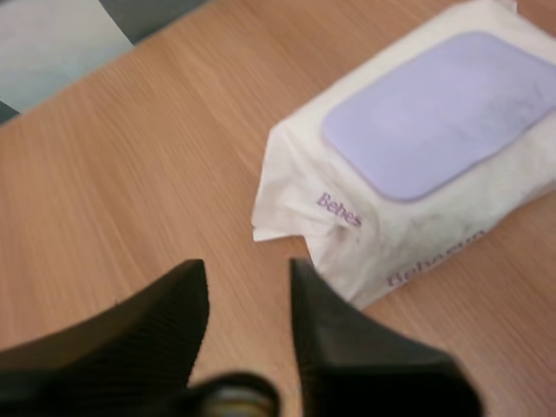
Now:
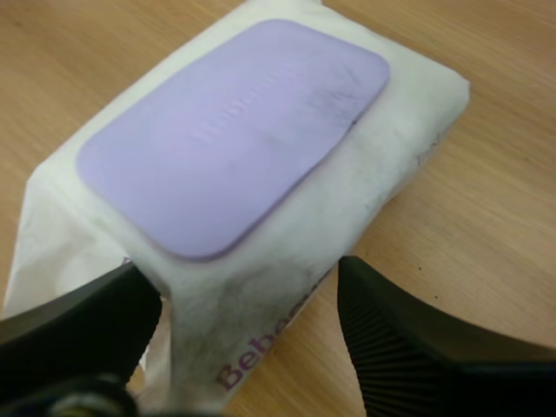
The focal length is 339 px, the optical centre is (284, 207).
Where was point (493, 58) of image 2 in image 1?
out of view
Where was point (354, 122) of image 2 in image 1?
[528, 127]
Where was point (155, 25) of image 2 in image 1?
[353, 16]
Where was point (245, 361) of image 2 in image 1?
[408, 274]
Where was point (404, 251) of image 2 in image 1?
[540, 243]
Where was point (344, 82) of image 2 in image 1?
[528, 94]
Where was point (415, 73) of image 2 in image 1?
out of view
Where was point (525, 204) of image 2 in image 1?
out of view
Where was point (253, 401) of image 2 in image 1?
[385, 317]
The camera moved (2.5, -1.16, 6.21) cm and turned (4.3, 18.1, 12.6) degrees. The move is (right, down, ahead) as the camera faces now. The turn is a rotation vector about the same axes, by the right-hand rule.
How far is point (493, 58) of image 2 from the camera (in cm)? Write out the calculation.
Same point in image 1: out of view, so can't triangulate
Estimated depth ≈ 24.0 cm
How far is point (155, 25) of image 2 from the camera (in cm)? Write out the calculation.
Same point in image 1: (353, 16)
Lens distortion: small
Corrected for the turn = (353, 16) rotated by (-4.3, -18.1, -12.6) degrees = (206, 49)
Parallax in x = 206 - 155 = 51 px
Pixels from centre = 206 - 284 = -78 px
Depth = (focal length × move right - pixels from centre × move ahead) / parallax = (339 × 2.5 - (-78) × 6.21) / 51 = (847.5 - (-484.38)) / 51 = 1331.88 / 51 = 26.1 cm
